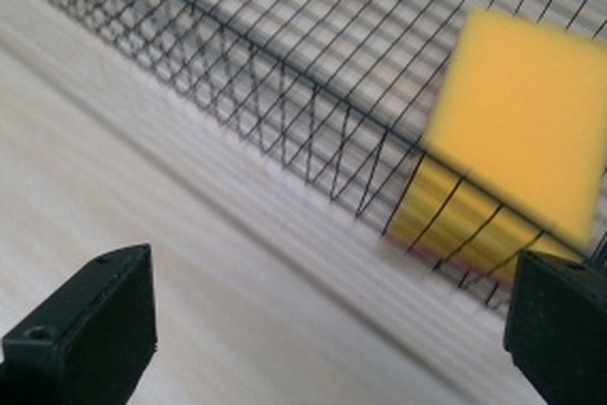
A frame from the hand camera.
Is the yellow rectangular foam sponge small enough across to fit a 5.1 centimeters opening? Yes or no? -> No.
What distance separates the basket from the camera (cm)? -> The camera is 23.7 centimeters from the basket.
The yellow rectangular foam sponge length (cm)? -> It measures roughly 10.5 centimeters.
So how far away from us is the yellow rectangular foam sponge in this picture (cm)? -> 17.5 centimeters.
